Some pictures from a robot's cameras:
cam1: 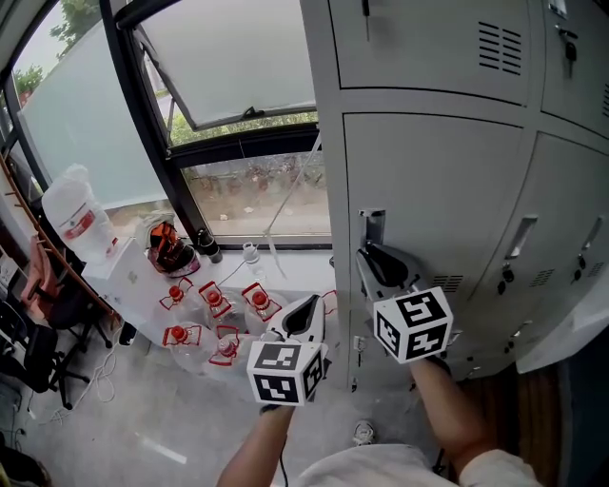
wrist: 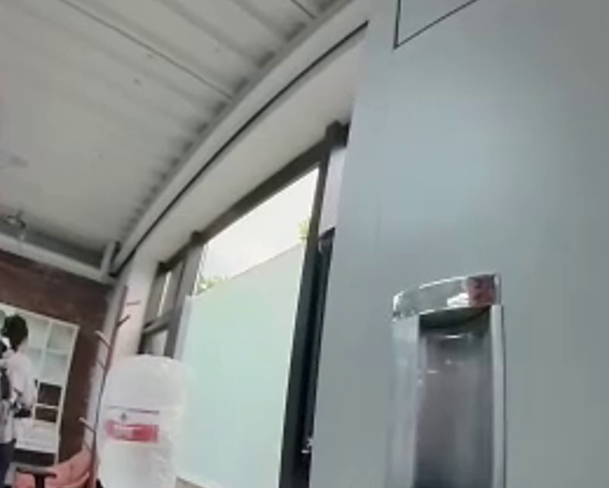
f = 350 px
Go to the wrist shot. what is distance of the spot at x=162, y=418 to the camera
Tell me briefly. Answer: I'd estimate 102.6 cm.
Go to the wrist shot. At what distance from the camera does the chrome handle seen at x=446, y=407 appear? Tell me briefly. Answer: 9.9 cm.
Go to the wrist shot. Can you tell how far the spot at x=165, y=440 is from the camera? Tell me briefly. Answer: Maybe 100.1 cm.
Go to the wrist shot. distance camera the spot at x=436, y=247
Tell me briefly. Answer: The camera is 12.4 cm from the spot at x=436, y=247.
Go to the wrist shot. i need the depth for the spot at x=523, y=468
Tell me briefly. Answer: Maybe 7.7 cm.
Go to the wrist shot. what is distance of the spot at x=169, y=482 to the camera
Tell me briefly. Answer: The depth is 97.2 cm.
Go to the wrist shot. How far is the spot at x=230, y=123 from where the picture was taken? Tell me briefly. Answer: 206.6 cm, roughly.
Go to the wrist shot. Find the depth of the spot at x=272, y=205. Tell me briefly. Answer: 224.4 cm from the camera.
